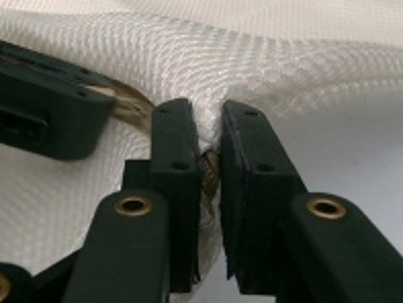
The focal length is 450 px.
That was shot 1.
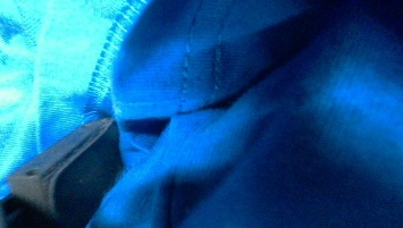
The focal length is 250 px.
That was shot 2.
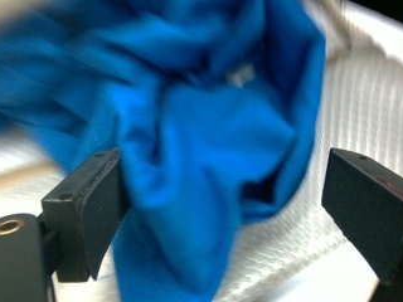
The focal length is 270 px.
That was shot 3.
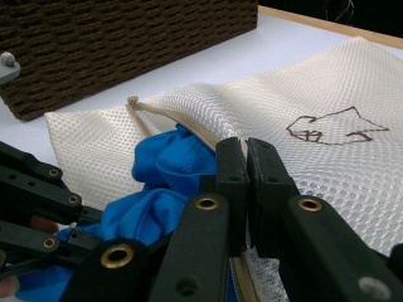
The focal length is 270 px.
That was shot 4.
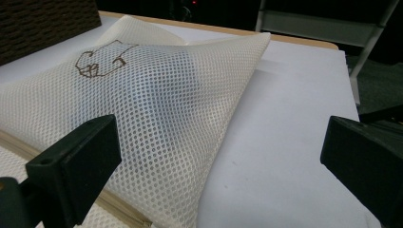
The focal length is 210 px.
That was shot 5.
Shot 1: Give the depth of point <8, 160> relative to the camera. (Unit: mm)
204 mm
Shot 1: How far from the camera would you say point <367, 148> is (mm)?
227 mm
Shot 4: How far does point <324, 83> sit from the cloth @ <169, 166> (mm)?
224 mm
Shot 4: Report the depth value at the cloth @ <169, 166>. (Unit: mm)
155 mm
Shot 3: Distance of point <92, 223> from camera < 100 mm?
Yep
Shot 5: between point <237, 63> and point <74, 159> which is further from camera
Point <237, 63>
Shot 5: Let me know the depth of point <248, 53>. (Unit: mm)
264 mm
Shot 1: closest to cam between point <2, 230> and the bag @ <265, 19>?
Point <2, 230>
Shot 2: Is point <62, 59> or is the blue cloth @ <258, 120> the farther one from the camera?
Point <62, 59>
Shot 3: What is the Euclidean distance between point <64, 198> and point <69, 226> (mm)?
6 mm
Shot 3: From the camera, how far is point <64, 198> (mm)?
60 mm
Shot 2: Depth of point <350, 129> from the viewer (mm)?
65 mm
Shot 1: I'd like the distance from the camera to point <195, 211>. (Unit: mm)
81 mm
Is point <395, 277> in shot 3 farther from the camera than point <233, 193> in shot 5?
Nope
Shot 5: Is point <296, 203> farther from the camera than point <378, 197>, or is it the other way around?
Point <296, 203>
